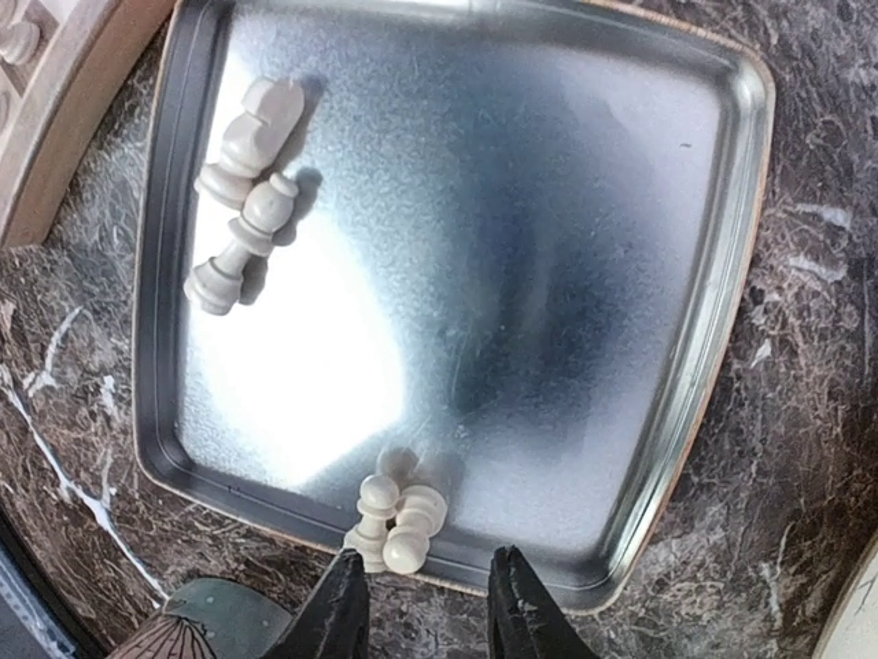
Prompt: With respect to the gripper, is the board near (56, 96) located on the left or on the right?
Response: Confirmed: left.

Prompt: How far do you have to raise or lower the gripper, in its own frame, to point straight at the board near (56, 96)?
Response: Go 11 centimeters up.

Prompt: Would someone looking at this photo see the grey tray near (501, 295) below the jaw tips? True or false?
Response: False.

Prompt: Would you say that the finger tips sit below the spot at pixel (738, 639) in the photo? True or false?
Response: False.

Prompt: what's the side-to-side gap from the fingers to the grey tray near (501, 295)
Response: I'd say 2 centimeters to the right.

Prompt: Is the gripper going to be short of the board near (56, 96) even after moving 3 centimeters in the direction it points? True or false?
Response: True.

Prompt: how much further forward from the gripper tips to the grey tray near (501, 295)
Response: That'd be 5 centimeters.

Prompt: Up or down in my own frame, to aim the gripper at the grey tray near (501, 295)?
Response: Move the gripper up.

